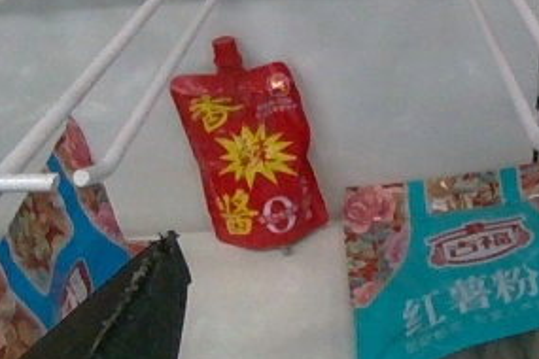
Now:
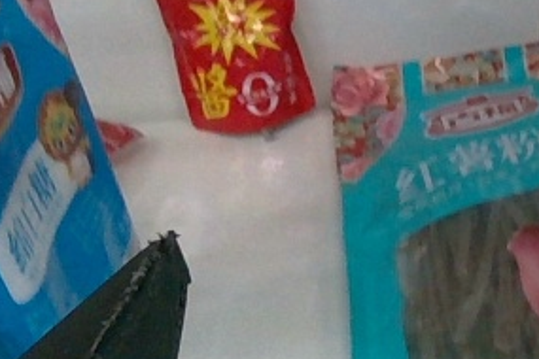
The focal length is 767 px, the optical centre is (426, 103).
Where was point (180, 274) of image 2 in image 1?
on the gripper
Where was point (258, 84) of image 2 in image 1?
[277, 206]
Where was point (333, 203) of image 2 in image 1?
[346, 324]
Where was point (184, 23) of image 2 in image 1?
[210, 154]
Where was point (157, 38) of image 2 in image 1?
[186, 163]
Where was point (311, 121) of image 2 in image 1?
[325, 234]
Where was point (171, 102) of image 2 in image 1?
[197, 216]
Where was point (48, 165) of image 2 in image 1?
hidden
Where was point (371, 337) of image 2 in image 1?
out of view
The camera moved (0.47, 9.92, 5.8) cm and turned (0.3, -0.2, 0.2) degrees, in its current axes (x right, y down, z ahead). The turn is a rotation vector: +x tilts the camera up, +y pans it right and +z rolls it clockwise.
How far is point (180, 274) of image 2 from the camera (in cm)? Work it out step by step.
Match in image 1: it moves with the camera, so can't triangulate
Estimated depth ≈ 10.0 cm
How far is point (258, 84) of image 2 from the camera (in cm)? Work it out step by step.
Match in image 1: (277, 206)
Lens distortion: small
With the camera's turn undone = (277, 206) rotated by (-0.3, 0.2, -0.2) degrees = (280, 211)
Shift in y = 211 - 84 = 127 px
Pixels from centre = 211 - 103 = 108 px
Depth = (focal length * move down - pixels from centre * move ahead) / shift = (767 * 9.92 - 108 * 5.8) / 127 = (7608.64 - 626.4) / 127 = 6982.24 / 127 = 55.0 cm
